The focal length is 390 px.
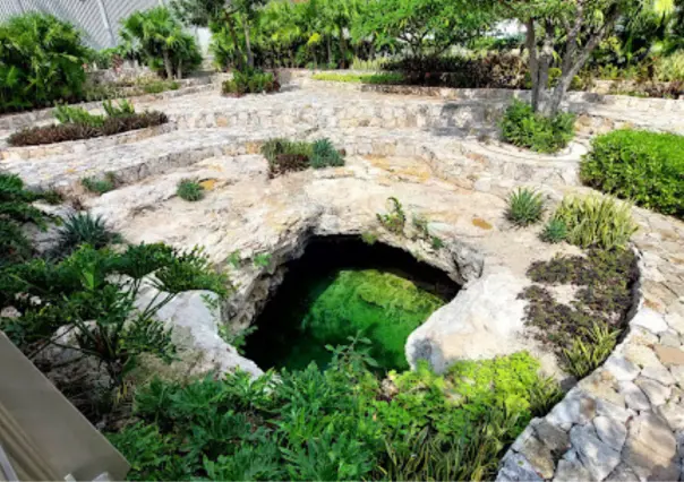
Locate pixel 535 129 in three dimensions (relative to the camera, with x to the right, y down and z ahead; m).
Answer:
(4.37, -2.52, 8.72)

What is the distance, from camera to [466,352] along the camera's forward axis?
15.3 ft

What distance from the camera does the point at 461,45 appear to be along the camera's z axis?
54.6 ft

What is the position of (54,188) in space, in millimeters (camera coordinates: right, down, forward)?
(-5759, -1056, 7727)

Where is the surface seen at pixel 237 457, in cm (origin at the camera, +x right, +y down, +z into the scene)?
(-64, 133, 236)

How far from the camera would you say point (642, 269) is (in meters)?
5.11

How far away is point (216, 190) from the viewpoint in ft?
27.7

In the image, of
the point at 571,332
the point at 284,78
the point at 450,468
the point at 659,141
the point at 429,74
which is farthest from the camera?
the point at 284,78

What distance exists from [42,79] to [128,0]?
1293cm

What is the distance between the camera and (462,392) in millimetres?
3992

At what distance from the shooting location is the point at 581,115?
10273 mm

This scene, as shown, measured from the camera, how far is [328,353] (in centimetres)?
633

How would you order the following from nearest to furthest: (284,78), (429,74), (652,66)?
(652,66) < (429,74) < (284,78)

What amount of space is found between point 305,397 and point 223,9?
56.5 feet

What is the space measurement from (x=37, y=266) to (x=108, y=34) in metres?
26.5

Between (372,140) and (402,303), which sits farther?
(372,140)

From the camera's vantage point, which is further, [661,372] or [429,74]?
[429,74]

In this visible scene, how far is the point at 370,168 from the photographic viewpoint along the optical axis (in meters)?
9.31

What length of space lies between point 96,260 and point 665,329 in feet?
18.5

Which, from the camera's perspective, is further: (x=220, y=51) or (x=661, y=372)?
(x=220, y=51)

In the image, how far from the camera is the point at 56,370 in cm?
391

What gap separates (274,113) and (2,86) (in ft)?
30.8

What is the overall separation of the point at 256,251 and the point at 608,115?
31.6 ft
